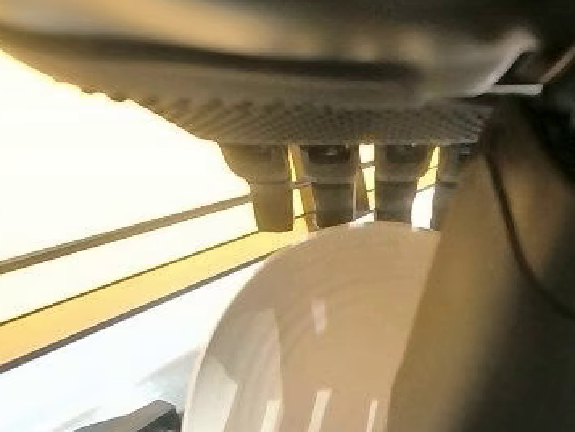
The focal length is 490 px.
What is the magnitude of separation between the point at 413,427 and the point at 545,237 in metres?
0.039

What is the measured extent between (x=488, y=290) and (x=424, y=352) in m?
0.019

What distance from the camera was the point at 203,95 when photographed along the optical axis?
0.228 ft

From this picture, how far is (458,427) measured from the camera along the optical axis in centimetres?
6.1

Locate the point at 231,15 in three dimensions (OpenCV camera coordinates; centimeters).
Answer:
(-0.5, -2.0, 5.4)

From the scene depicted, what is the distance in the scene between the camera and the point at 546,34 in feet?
0.165

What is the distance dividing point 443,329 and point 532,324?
0.015 meters

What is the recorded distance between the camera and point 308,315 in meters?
0.186

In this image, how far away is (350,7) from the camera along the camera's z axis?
0.169 feet

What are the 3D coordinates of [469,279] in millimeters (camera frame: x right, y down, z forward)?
(23, 8, 60)

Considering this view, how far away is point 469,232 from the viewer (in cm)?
6.0

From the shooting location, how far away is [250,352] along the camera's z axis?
186mm

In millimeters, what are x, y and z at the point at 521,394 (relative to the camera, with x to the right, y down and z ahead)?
(29, 22, 55)

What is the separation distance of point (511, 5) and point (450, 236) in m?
0.029

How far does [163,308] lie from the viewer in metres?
0.363

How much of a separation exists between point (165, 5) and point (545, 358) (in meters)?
0.056

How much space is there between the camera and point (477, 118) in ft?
0.218
